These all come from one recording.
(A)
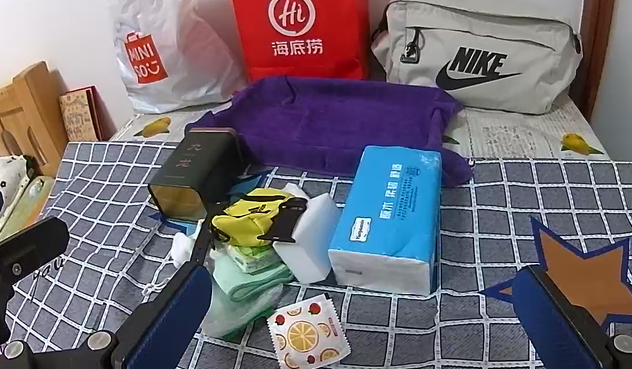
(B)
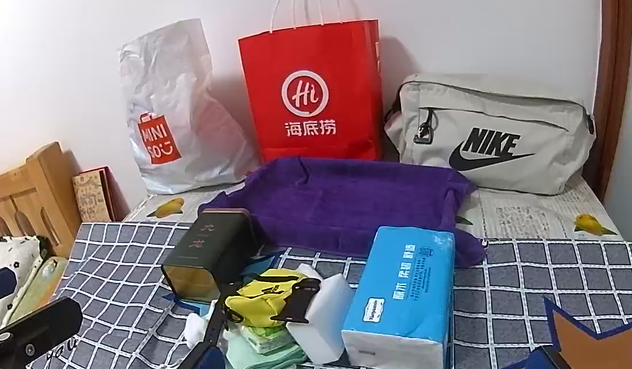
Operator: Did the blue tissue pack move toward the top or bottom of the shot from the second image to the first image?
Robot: top
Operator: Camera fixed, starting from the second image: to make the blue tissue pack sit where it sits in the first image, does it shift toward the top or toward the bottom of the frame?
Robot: toward the top
